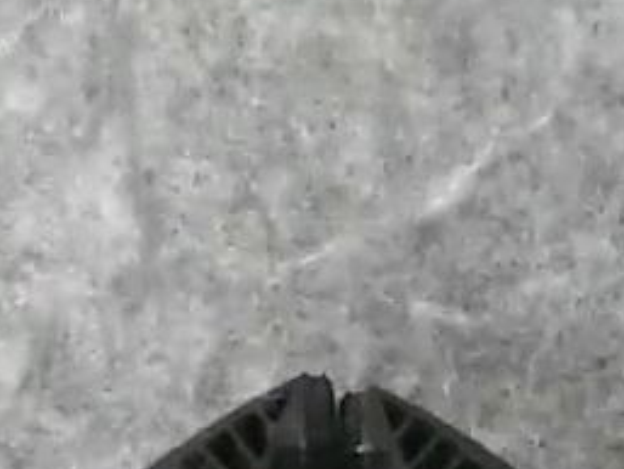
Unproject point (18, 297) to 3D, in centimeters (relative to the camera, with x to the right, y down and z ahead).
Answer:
(-3.6, 0.8, 14.2)

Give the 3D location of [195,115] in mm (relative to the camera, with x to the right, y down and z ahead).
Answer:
(-15, -15, 143)

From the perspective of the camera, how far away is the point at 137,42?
5.69 inches

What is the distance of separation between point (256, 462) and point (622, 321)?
0.166ft

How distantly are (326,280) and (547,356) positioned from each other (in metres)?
0.029

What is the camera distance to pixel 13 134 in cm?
14.4

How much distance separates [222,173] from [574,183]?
4.5 cm

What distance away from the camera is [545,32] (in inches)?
5.51

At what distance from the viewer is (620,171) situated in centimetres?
13.7

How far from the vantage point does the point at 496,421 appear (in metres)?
0.134

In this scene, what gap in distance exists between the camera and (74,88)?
0.145 m

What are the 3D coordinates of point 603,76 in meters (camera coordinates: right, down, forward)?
(0.038, -0.020, 0.138)

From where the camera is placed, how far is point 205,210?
141 mm

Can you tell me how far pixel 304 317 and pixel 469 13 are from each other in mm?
45

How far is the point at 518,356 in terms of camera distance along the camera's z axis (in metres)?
0.135

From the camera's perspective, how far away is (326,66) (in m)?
0.142

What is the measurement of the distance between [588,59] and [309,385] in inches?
2.17
